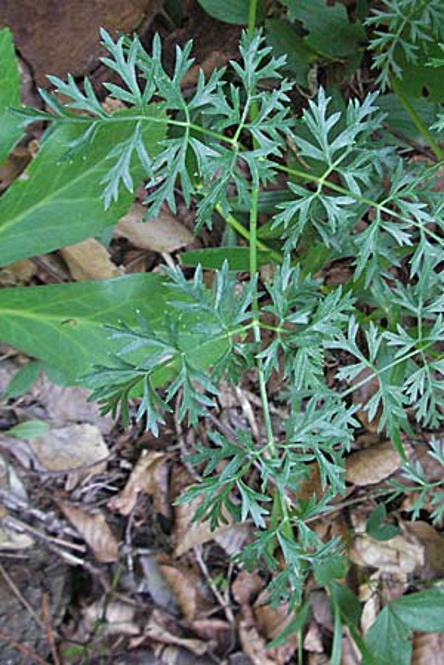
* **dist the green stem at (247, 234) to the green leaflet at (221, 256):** 2.6 centimeters
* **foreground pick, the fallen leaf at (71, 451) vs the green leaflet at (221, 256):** the green leaflet
